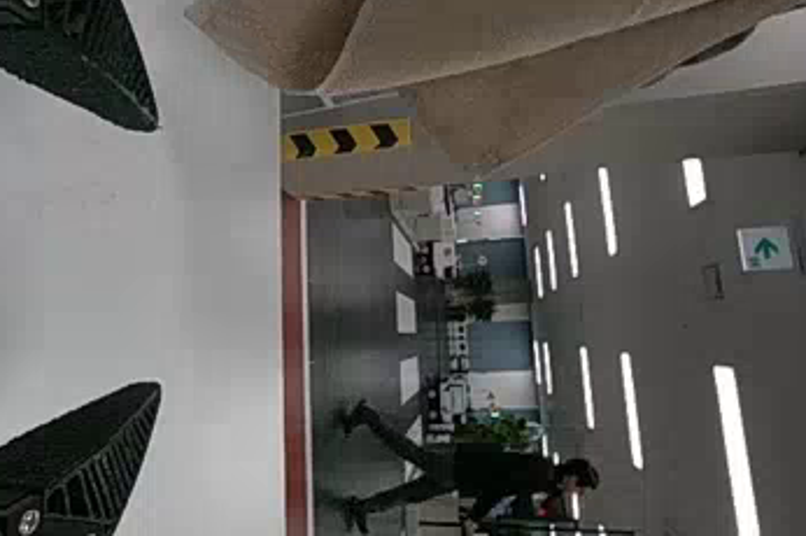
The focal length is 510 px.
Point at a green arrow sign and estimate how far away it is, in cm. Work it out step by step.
Position in the image: (767, 250)
Edges: (763, 226), (768, 272)
Span in pixels = sqrt((768 - 763)^2 + (272 - 226)^2) = 46 px
True span: about 24.5 cm
Depth = focal length * true span / span in pixels = 510 * 24.5 / 46 = 271.6 cm
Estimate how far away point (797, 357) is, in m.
2.725
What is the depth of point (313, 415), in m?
3.089
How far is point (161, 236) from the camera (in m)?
0.370
